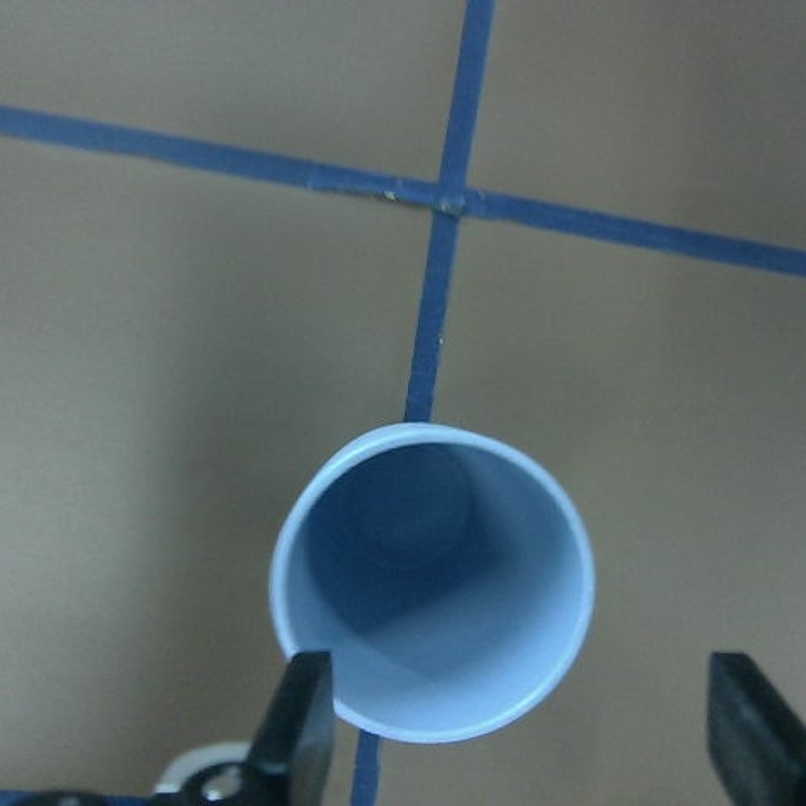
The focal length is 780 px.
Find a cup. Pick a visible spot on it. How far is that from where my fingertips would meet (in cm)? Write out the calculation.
Where the fingertips would meet: at (516, 685), depth ~ 16.0 cm
Cup: at (435, 561), depth ~ 29.6 cm
Ahead = object depth - fingertip depth = 29.6 - 16.0 = 13.6 cm
Right of the fingertips ~ -2.0 cm
Down from the fingertips ~ 0.2 cm
Total distance = sqrt(ahead**2 + right**2 + down**2) = sqrt(13.6**2 + (-2.0)**2 + 0.2**2) = 13.7 cm
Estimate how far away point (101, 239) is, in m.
0.272
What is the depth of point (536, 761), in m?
0.311
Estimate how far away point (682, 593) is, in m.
0.314
